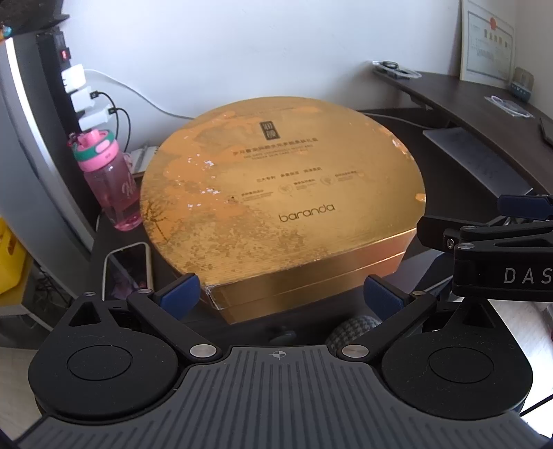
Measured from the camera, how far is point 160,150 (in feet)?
1.067

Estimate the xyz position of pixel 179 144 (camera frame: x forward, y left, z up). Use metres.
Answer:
(0.330, 0.142, 0.102)

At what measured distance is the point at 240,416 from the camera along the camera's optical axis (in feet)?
0.129

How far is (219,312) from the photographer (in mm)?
245

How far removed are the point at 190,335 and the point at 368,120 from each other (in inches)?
15.33

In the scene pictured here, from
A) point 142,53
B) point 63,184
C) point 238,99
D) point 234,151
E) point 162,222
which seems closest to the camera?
point 162,222

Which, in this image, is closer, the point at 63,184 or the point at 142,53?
the point at 63,184

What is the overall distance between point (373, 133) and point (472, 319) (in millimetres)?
323

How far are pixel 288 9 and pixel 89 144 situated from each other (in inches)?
18.70

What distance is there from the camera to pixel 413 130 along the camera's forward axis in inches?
22.77

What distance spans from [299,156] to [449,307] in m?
0.256

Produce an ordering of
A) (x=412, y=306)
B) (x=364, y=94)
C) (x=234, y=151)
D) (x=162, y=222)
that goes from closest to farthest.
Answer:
(x=412, y=306) → (x=162, y=222) → (x=234, y=151) → (x=364, y=94)

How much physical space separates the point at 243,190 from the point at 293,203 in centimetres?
5.6

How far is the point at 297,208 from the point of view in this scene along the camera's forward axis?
0.259 metres

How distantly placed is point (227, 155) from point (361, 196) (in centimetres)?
16.9

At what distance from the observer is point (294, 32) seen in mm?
468

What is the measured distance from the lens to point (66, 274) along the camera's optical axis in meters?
0.471

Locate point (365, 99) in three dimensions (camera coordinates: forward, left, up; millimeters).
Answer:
(638, -232, 330)

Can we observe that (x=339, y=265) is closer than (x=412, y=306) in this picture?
No

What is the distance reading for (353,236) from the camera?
0.779ft

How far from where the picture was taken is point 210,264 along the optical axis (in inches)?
8.76

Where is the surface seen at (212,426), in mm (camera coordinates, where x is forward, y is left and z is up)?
(36, 13, -40)

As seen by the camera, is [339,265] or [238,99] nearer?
[339,265]
